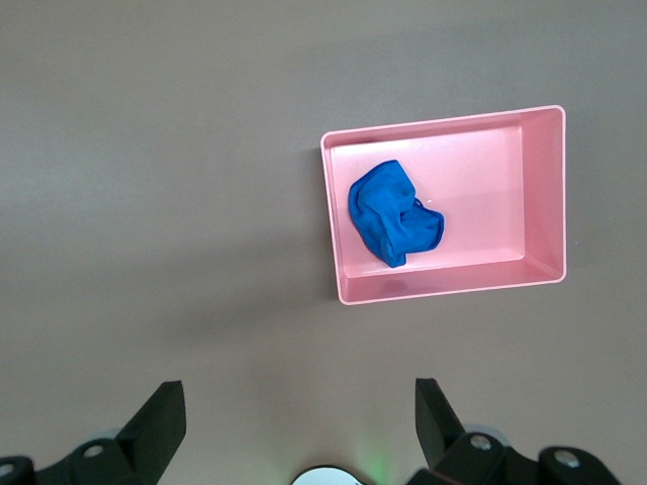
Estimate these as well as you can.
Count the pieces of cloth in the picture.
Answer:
There is one piece of cloth.
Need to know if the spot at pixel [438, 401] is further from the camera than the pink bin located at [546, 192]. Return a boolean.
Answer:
false
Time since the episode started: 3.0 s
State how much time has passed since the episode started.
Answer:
3.0 s
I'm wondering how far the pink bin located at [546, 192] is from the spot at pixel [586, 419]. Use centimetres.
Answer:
Looks like 43.4 cm.
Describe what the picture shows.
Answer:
A crumpled blue cloth lies inside a pink rectangular bin on a grey surface, with black gripper parts at the bottom of the view.
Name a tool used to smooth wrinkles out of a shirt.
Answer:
A clothes iron
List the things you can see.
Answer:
A pink bin, a crumpled blue cloth, two black gripper fingers, and a white rounded object at the bottom edge are in view on a grey surface.
